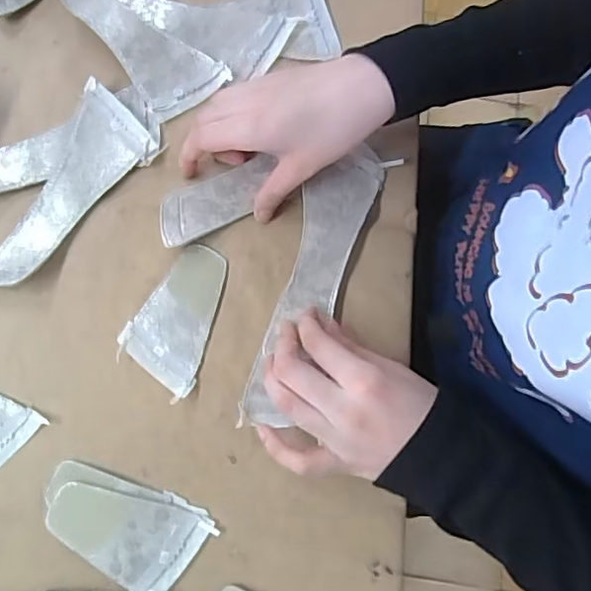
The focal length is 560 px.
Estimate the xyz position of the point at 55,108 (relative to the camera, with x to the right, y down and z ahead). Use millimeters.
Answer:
(-183, -143, 394)

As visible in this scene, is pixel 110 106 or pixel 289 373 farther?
pixel 110 106

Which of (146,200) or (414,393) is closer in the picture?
(414,393)

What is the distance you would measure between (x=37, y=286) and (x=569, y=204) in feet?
1.09

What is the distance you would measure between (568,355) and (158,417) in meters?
0.24

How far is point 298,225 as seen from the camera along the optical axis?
1.328 feet

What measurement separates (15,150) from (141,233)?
0.372 feet

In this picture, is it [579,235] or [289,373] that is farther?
[289,373]

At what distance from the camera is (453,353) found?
41.9 centimetres

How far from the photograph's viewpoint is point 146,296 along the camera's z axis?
0.38 metres

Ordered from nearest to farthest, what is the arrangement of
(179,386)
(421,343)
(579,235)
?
(579,235) < (179,386) < (421,343)

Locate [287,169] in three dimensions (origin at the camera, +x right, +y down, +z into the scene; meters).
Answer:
(-0.007, -0.084, 0.365)

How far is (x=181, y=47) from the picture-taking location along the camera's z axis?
0.40 meters

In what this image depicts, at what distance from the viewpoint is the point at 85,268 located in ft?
1.24

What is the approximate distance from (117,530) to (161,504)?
3.0 centimetres

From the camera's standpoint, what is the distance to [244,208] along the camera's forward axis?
1.304 ft

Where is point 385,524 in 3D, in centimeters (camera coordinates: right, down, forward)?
(5.4, 14.6, 39.0)

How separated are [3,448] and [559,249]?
0.36 meters

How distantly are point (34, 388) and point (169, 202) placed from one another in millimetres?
156

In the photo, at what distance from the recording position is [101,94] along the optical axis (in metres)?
0.39

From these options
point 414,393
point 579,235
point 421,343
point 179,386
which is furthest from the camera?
point 421,343

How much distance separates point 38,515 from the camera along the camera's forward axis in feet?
1.18

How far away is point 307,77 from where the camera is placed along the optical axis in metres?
0.34
